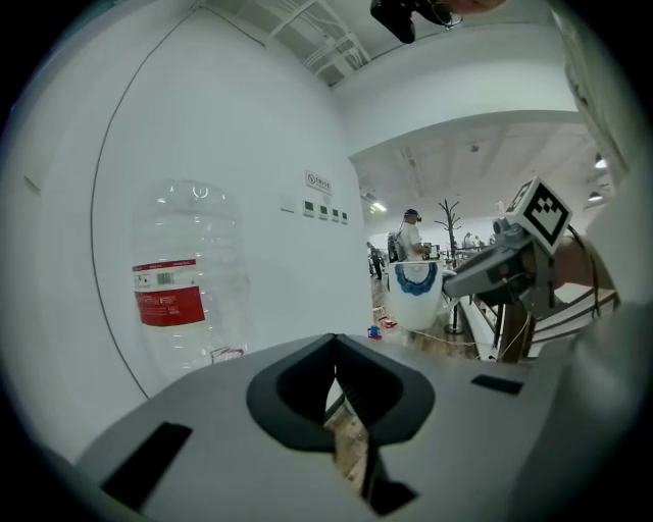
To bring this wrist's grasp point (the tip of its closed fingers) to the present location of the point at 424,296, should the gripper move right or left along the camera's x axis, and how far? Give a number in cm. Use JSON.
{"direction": "right", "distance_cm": 11.5}

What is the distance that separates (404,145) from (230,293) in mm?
1760

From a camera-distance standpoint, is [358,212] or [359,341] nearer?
[359,341]

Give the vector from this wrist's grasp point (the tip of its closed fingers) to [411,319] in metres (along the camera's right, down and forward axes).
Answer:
(0.108, 0.028, 0.081)

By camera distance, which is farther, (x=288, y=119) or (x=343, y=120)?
(x=343, y=120)

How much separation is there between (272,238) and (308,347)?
25.49 inches

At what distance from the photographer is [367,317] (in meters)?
1.393

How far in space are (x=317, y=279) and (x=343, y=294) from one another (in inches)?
11.47

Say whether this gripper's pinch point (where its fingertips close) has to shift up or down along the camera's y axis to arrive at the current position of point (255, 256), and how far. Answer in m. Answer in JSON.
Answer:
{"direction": "up", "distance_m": 0.072}

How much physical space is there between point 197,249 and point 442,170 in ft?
17.601

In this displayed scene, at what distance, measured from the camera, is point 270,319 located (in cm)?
62.2

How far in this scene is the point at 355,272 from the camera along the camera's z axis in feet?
4.134

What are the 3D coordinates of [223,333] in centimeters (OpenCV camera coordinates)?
(-20.4, 14.3, 25.2)

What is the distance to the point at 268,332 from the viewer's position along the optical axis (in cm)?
60.5

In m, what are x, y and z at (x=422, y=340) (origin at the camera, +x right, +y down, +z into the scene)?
(1.200, 1.004, 1.646)

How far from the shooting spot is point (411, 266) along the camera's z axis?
0.586 ft

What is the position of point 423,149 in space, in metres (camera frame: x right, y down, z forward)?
(2.199, -2.570, 2.738)

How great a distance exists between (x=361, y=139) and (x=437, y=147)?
282.6cm

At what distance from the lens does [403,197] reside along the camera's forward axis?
475.6cm

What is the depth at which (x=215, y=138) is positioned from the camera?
445mm

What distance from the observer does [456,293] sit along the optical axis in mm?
162

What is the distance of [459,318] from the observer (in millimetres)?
1892

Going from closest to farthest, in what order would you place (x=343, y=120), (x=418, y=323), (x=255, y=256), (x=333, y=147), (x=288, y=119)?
(x=418, y=323), (x=255, y=256), (x=288, y=119), (x=333, y=147), (x=343, y=120)

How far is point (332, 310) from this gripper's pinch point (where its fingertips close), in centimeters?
90.0

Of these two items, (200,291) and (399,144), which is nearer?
(200,291)

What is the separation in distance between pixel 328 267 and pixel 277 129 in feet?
2.914

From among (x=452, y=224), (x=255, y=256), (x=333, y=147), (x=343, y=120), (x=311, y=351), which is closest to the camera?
(x=311, y=351)
